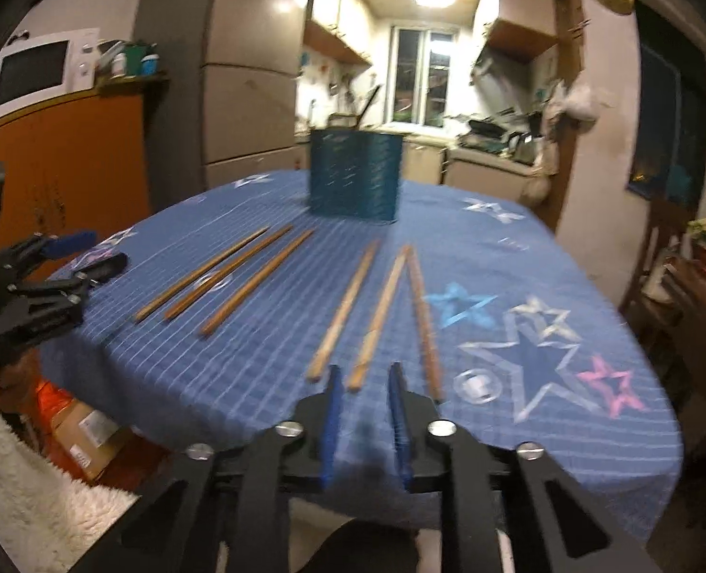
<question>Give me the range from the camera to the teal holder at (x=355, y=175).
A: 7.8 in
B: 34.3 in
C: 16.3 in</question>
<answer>C</answer>
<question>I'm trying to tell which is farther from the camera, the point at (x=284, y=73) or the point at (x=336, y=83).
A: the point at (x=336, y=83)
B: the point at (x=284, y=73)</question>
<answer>A</answer>
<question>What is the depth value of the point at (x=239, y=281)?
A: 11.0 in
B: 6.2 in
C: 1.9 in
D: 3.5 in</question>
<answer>A</answer>
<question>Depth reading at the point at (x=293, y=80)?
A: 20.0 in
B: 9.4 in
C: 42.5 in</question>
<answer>C</answer>
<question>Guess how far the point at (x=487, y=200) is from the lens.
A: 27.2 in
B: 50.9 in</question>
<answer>A</answer>
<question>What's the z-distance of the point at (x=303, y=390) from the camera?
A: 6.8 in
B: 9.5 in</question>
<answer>A</answer>
